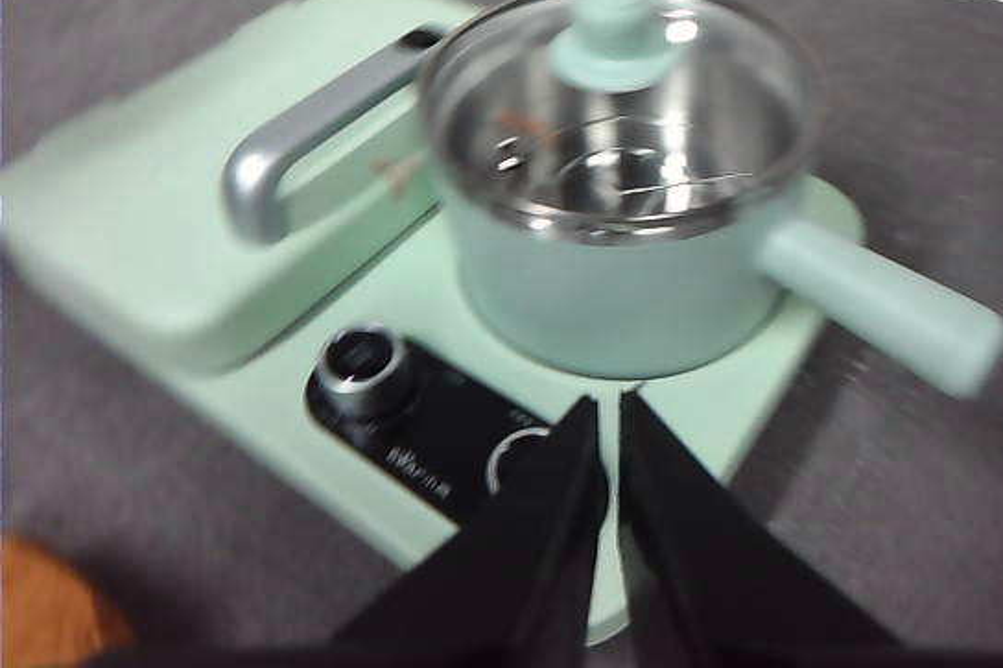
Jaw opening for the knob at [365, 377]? My estimate is 0.034 m.
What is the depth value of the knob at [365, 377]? Somewhere near 0.313 m.
